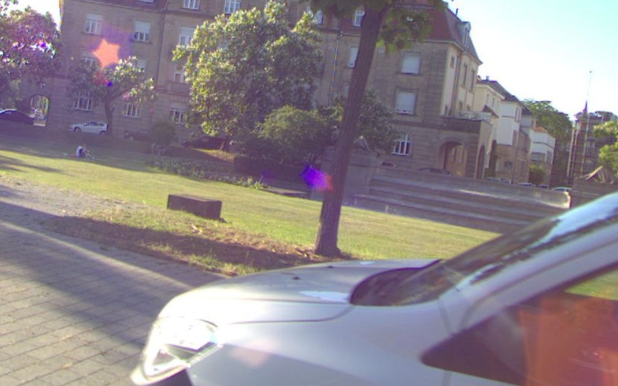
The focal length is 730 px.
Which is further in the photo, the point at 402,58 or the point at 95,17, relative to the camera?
the point at 95,17

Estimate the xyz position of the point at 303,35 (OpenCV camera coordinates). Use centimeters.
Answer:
(-56, -1304, 6268)

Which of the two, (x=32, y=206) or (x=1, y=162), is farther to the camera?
(x=1, y=162)

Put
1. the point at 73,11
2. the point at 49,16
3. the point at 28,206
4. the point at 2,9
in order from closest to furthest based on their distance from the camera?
the point at 28,206
the point at 2,9
the point at 49,16
the point at 73,11

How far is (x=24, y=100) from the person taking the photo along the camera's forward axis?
73956 mm

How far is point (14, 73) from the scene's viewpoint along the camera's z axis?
52.8 m

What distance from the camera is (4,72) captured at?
52.5 meters

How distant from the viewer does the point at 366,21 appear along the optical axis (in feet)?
28.1

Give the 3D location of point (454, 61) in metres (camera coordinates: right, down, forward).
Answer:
(14.86, -13.39, 79.20)

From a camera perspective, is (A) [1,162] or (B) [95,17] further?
(B) [95,17]

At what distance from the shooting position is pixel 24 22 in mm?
54911

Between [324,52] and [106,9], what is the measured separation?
24.0 m

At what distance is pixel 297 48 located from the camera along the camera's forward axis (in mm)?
59180

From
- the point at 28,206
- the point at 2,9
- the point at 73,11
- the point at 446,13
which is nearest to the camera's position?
the point at 446,13

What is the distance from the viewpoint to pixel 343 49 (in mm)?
78010

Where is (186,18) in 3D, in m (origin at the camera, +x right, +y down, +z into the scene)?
(-13.22, -18.20, 77.41)

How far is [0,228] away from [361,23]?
4.72 metres

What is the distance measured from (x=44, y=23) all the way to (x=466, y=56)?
149 feet

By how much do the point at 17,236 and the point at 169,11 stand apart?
72918 millimetres

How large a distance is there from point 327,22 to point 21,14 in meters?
55.4

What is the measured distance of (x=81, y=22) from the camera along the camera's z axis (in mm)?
75404

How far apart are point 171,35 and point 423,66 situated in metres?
26.6

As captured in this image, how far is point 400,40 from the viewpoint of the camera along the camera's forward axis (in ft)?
33.7
